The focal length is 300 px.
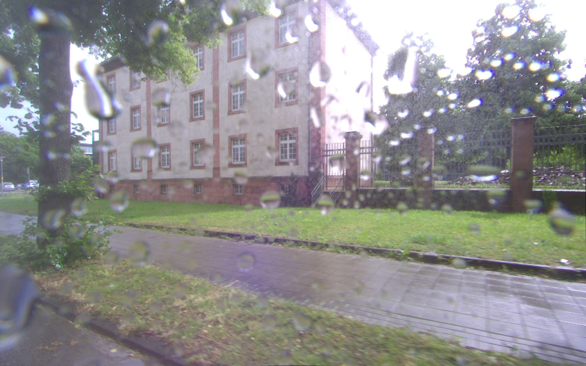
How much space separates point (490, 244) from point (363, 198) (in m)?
9.22

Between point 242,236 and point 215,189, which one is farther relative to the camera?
point 215,189

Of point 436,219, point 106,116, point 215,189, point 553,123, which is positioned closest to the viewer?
point 436,219

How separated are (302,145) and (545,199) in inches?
432

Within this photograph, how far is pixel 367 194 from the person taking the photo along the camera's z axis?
1489cm

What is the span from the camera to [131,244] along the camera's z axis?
23.1 ft

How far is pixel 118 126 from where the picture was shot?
87.5 ft

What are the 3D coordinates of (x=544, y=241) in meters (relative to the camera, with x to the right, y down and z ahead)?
(4.75, 0.96, 5.65)

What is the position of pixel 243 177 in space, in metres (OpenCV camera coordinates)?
(-3.18, -0.72, 19.15)

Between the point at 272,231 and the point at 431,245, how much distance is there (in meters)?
3.70

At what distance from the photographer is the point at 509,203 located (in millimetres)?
11855

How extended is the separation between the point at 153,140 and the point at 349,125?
15477mm

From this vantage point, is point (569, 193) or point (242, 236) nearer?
point (242, 236)

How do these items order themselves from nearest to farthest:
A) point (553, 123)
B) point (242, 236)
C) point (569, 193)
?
point (242, 236)
point (569, 193)
point (553, 123)

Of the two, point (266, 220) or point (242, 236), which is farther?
point (266, 220)

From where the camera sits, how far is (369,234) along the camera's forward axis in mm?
6982

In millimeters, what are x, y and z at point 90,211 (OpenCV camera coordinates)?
(-9013, 974, 13327)

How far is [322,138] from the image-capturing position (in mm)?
16306

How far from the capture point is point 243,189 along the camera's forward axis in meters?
19.1

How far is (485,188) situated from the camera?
12614 mm

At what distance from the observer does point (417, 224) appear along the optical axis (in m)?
8.26

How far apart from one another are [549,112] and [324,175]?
65.2 ft

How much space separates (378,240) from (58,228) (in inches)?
239
